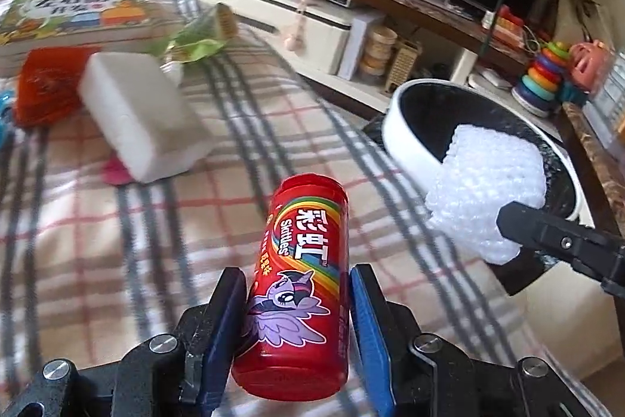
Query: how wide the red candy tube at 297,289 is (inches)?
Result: around 1.2 in
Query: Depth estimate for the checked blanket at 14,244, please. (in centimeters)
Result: around 14.4 cm
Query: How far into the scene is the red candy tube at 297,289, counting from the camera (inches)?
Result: around 4.2 in
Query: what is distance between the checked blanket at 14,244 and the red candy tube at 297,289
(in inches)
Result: around 5.8 in
